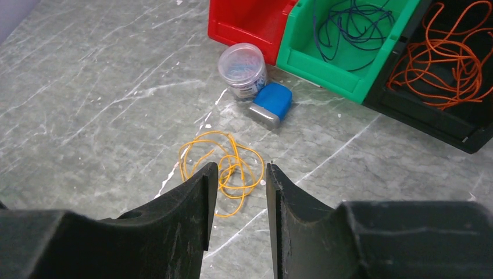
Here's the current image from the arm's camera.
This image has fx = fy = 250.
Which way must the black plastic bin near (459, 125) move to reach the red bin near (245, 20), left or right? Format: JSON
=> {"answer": "left"}
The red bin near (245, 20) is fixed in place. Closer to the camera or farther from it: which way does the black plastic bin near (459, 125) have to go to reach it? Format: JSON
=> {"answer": "farther"}
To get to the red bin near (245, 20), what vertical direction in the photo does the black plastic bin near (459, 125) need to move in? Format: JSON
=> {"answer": "up"}
